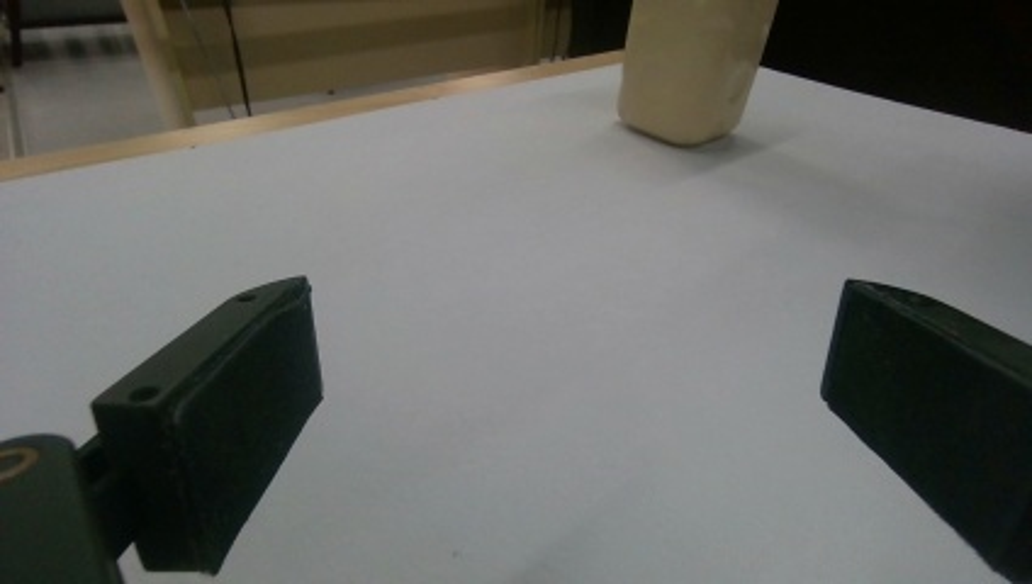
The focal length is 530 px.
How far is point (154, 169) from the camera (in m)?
0.33
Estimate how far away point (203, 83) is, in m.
1.36
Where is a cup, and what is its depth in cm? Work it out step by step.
Position in the image: (687, 66)
Opposite edges: (624, 73), (755, 73)
Size in the image = 755 - 624 = 131 px
Actual size: about 9.8 cm
Depth = focal length * actual size / size in the image = 530 * 9.8 / 131 = 39.6 cm
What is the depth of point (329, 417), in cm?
19.1
